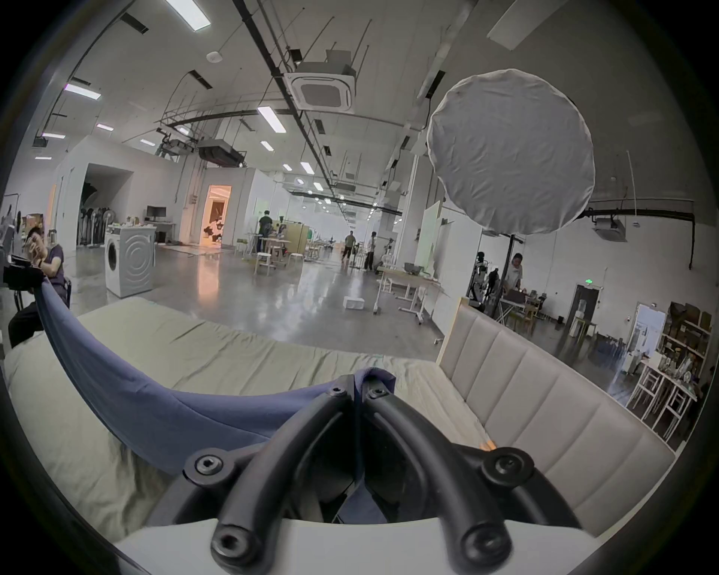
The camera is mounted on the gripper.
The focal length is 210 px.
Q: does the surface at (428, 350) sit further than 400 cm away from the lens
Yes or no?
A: no
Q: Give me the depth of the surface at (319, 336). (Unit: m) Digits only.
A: 2.212
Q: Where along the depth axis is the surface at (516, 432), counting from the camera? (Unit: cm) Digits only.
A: 43.1
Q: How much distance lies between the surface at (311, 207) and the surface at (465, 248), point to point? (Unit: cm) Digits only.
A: 593.8
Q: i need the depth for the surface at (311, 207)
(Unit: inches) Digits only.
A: 279.9
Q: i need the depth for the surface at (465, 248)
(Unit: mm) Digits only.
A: 2662
